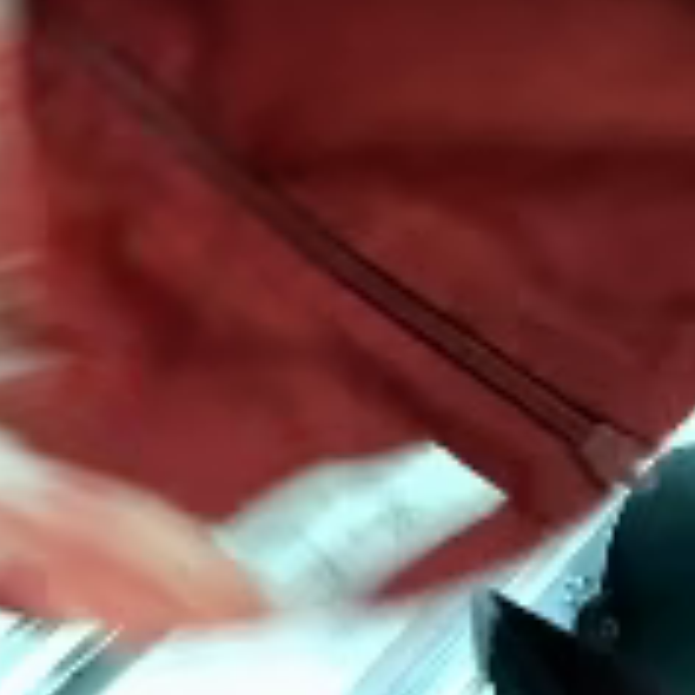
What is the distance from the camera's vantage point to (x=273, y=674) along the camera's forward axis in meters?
0.40

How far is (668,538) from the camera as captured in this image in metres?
0.47

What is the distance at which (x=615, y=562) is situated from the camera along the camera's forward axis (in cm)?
48.7

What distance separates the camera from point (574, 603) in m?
0.48

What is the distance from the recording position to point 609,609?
1.599ft

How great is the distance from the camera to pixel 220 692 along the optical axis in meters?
0.39

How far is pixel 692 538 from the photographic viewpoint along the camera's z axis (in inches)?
18.25

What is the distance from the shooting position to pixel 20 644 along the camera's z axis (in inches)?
13.51
